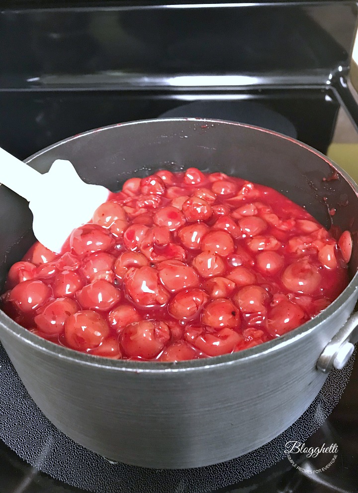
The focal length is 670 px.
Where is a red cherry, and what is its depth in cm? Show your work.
Location: (215, 341)
Opposite edges: (185, 336), (239, 341)
Span in pixels = √((239 − 185)² + (341 − 336)²) = 54 px
True span ≈ 2.3 cm
Distance = focal length × true span / span in pixels = 670 × 2.3 / 54 = 28.5 cm
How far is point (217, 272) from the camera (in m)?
0.330
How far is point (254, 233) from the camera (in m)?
0.360
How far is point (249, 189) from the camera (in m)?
0.390
